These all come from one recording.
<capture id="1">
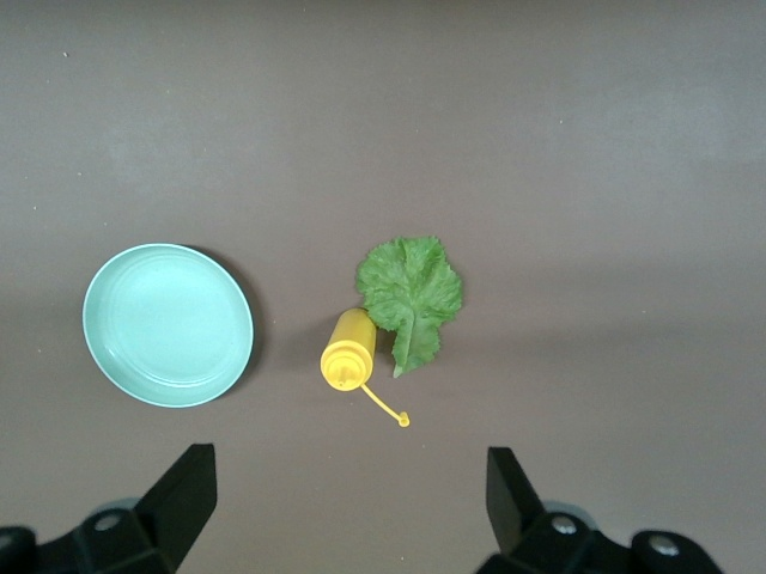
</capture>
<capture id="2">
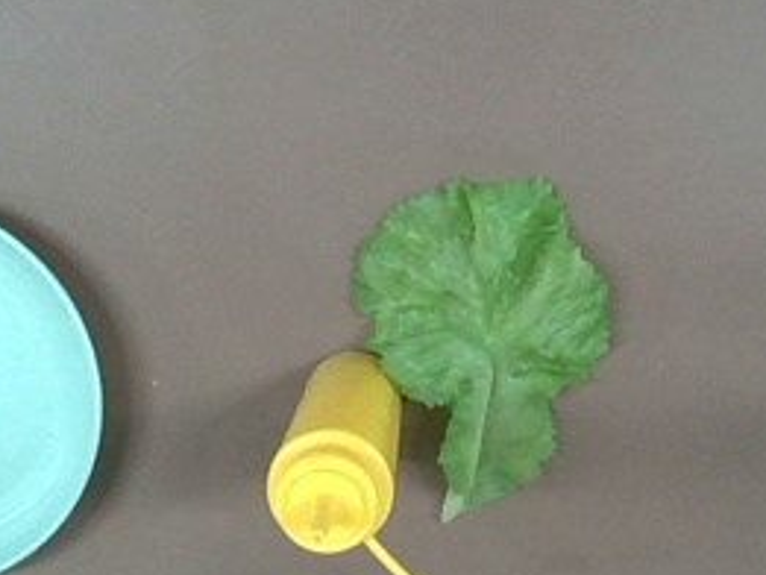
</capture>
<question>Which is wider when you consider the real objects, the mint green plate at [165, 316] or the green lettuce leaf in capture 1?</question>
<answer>The mint green plate.</answer>
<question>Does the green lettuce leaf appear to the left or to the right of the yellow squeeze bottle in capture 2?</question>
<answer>Right.</answer>
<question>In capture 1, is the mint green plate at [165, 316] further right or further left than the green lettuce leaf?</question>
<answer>Left.</answer>
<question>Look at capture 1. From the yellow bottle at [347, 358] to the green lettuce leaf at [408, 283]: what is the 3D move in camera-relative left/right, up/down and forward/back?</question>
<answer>60 mm right, 67 mm up and 125 mm forward.</answer>
